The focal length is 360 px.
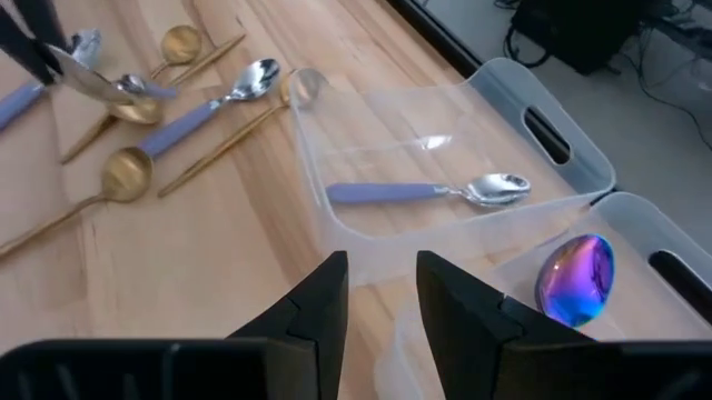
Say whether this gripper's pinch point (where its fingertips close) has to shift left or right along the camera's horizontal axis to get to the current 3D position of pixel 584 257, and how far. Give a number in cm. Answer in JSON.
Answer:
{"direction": "right", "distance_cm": 13.9}

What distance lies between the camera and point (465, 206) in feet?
0.973

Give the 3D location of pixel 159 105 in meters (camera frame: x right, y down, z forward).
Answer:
(-0.166, -0.083, 0.307)

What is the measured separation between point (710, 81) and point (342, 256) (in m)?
3.127

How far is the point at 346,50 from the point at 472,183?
215mm

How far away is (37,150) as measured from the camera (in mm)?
261

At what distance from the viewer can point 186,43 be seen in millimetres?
339

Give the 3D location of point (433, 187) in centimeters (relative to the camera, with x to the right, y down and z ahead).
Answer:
(6.3, -1.2, 28.9)

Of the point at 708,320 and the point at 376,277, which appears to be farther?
the point at 708,320

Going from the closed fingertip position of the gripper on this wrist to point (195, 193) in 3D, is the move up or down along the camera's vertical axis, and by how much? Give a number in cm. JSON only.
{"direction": "up", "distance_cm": 2.4}

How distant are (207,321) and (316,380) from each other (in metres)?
0.182

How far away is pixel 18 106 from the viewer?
27.4cm

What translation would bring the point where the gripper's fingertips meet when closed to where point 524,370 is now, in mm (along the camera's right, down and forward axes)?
(15, 7, -55)

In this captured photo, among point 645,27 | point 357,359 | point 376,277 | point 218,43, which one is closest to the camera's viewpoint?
point 357,359

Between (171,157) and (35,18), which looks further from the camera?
(171,157)

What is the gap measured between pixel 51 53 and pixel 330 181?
191mm

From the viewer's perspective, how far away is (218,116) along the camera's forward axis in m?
0.311

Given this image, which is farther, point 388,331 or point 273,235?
point 273,235

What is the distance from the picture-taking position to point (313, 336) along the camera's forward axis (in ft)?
0.192

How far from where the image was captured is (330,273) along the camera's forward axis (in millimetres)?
87

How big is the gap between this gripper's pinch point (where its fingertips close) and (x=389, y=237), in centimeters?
15.7

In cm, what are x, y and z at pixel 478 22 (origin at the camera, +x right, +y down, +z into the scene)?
(75.0, -107.7, 214.8)

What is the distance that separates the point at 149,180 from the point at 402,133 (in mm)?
213

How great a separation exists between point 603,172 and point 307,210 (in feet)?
0.717

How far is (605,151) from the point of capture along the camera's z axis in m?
1.687

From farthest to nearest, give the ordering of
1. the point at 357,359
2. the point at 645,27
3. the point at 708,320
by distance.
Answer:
the point at 645,27 → the point at 708,320 → the point at 357,359

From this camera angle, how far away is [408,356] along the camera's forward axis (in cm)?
22.1
